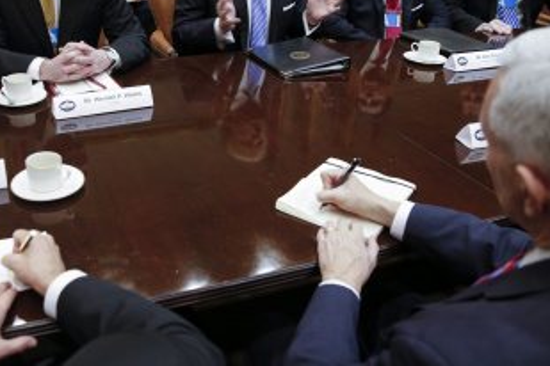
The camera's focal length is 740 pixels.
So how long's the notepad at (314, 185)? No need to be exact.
About 0.3 metres

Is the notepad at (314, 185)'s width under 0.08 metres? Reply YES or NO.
NO

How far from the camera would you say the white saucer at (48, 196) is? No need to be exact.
About 1.5 metres

